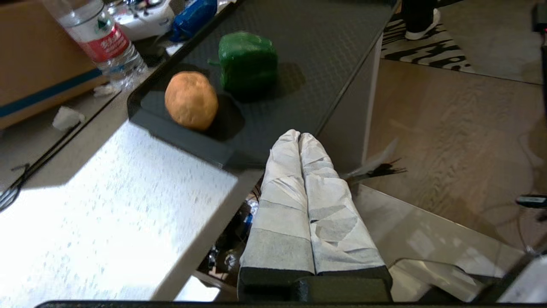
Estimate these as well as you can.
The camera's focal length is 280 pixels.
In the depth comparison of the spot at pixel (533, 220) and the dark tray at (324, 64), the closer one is the dark tray at (324, 64).
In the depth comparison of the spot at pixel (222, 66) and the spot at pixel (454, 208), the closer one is the spot at pixel (222, 66).
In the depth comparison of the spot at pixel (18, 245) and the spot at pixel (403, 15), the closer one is the spot at pixel (18, 245).
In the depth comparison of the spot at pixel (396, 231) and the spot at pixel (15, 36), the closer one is the spot at pixel (15, 36).
